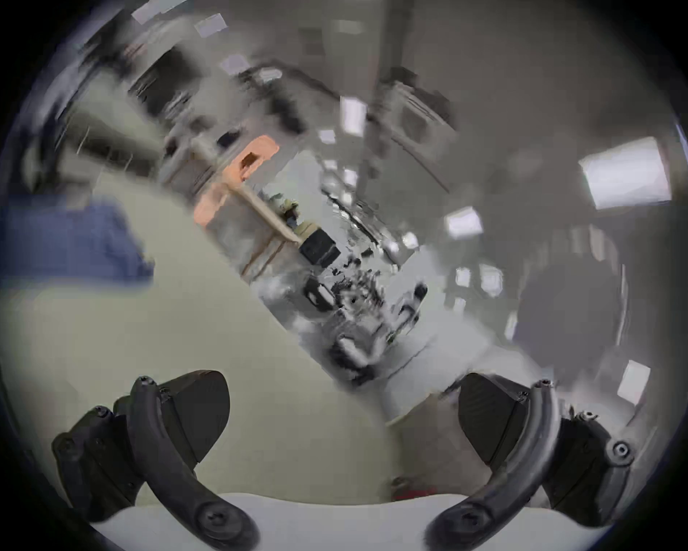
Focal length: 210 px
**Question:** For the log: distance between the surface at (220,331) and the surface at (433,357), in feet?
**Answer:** It comes to 10.2 ft.

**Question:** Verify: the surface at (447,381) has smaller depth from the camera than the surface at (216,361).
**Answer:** No

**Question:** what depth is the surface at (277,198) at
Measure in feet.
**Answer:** Looks like 20.3 ft.

